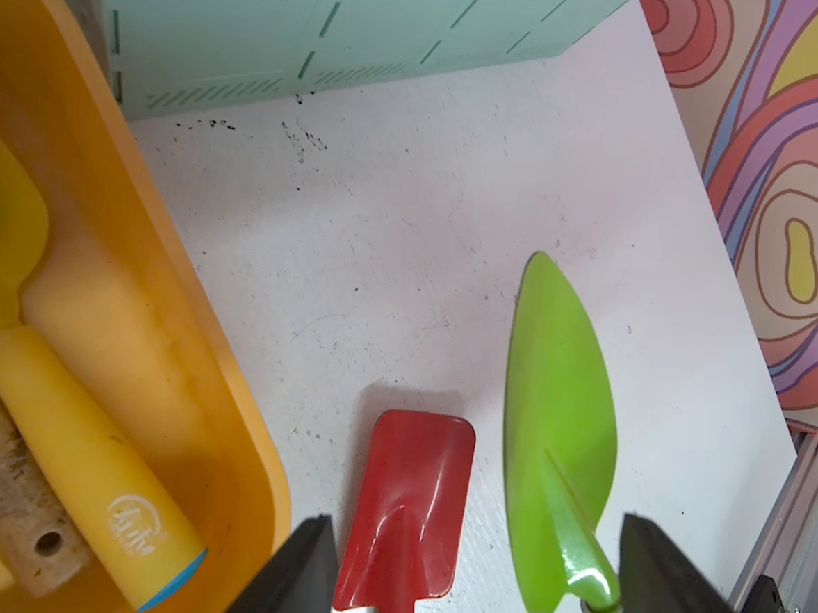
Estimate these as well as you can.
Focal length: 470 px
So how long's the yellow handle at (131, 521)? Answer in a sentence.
I make the yellow handle at (131, 521) about 101mm.
